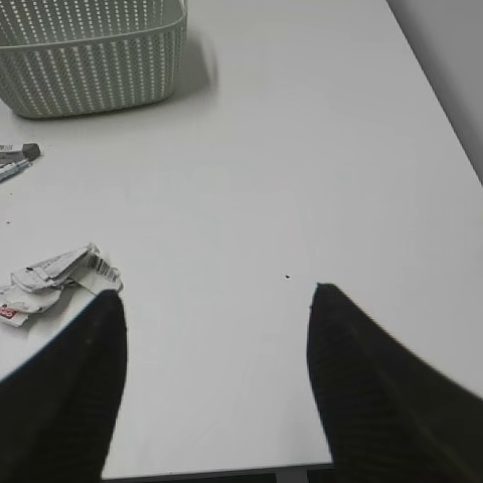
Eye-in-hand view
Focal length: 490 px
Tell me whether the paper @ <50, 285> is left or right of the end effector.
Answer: left
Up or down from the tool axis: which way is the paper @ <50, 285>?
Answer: down
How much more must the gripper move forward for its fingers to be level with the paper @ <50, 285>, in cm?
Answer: 21.1
